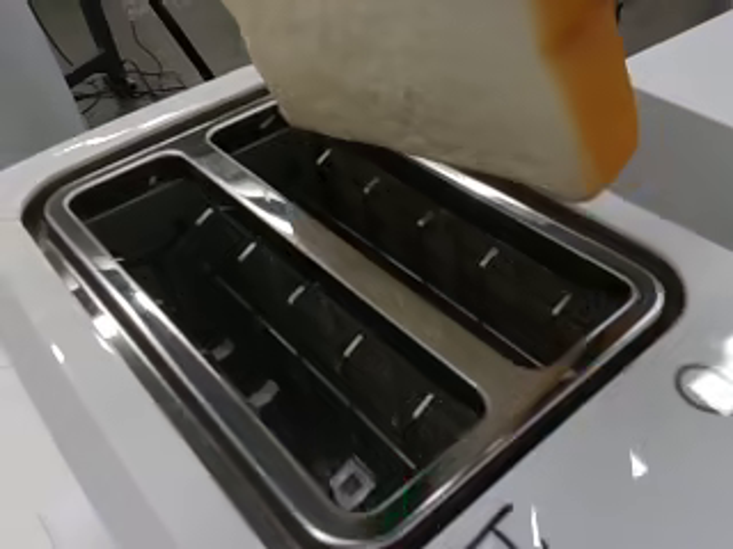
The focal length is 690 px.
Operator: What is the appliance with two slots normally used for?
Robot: It is normally used for browning slices of bread with heat.
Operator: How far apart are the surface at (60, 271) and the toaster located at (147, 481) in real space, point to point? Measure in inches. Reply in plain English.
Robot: Estimated: 3.0 inches.
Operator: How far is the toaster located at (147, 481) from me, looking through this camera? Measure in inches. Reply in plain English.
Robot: Close to 5.2 inches.
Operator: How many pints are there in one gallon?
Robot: Eight pints.
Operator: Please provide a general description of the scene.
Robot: The photo shows a close view of a glossy white toaster with two dark slots framed by shiny metal. A slice of bread with an orange-brown crust is held above one of the slots. Some dark cables and supports are visible on the floor in the background.
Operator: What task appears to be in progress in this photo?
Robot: A slice of bread appears to be in the process of being inserted into or removed from a toaster.
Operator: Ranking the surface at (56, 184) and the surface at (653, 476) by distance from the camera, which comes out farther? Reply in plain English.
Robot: The surface at (56, 184) is further away.
